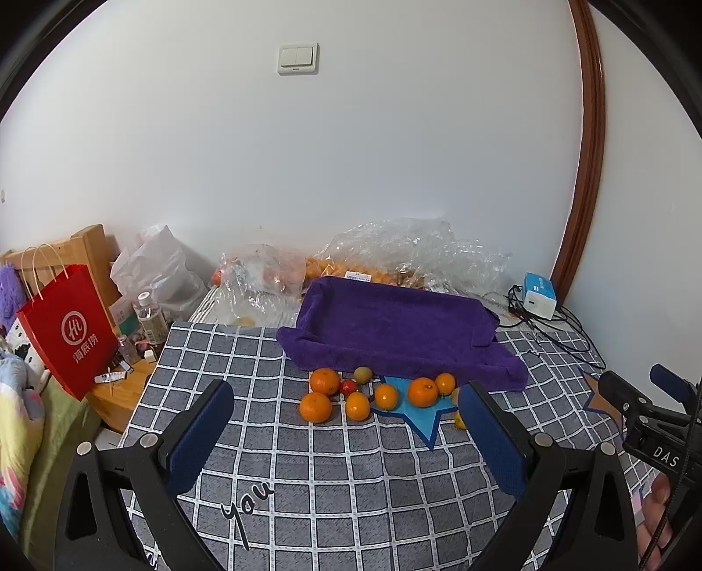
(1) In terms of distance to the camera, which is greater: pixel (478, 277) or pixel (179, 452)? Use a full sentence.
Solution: Of the two, pixel (478, 277) and pixel (179, 452), the farther is pixel (478, 277).
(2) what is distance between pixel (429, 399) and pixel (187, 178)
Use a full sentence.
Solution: The vector from pixel (429, 399) to pixel (187, 178) has a length of 71.5 centimeters.
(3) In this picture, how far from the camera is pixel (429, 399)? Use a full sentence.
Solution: The distance from the camera to pixel (429, 399) is 32.9 centimeters.
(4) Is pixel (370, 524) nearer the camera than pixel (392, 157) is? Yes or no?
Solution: yes
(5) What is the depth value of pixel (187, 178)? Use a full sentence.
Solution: The camera is separated from pixel (187, 178) by 54.8 centimeters.
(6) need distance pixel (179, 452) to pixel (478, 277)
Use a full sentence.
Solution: The segment joining pixel (179, 452) and pixel (478, 277) has a length of 66.9 centimeters.
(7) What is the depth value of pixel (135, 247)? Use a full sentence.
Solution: The camera sees pixel (135, 247) at a depth of 57.6 centimeters.
